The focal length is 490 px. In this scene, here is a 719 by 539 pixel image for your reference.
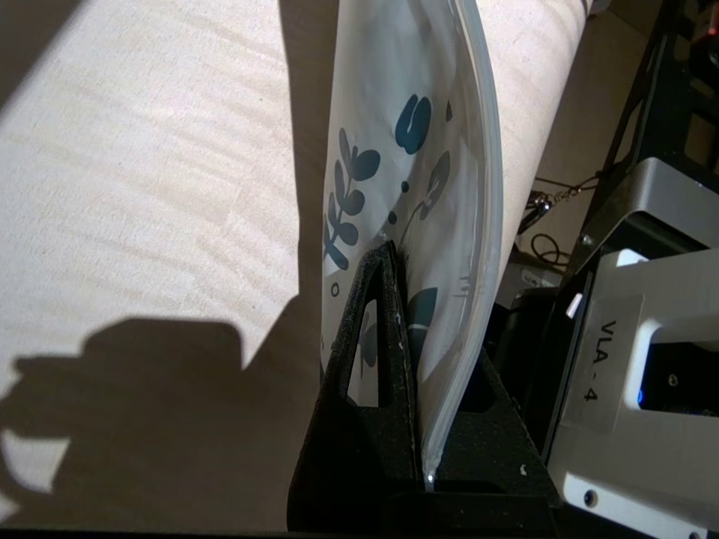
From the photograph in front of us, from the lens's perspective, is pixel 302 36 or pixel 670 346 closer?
pixel 302 36

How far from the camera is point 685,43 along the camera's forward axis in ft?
1.480

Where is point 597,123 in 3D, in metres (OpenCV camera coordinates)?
(0.653, -0.403, 1.347)

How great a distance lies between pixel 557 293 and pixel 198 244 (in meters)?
0.340

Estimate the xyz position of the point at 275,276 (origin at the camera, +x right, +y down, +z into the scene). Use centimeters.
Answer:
(-3.2, 0.3, 18.2)

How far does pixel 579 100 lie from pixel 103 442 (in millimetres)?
1481

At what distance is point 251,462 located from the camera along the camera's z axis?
0.555 ft

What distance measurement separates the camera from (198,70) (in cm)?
18.4

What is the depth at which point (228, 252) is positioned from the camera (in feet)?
0.582

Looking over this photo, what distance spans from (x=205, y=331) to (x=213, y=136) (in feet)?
0.237

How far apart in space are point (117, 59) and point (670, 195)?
0.409 meters

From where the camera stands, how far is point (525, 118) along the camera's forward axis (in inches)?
9.47

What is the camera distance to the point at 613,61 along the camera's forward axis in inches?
56.52

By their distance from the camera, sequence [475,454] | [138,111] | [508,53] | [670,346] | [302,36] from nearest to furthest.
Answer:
[475,454]
[138,111]
[302,36]
[508,53]
[670,346]

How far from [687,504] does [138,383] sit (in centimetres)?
28.0

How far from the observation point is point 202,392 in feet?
0.548

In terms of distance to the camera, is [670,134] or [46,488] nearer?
[46,488]

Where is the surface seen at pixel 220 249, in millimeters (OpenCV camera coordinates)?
(-51, -7, 177)

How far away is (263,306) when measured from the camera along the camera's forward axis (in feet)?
0.587

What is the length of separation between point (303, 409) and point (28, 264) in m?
0.104

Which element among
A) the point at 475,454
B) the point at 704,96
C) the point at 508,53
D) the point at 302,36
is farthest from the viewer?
the point at 704,96

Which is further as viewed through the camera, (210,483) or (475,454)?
(210,483)

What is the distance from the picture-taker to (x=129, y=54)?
0.576 feet
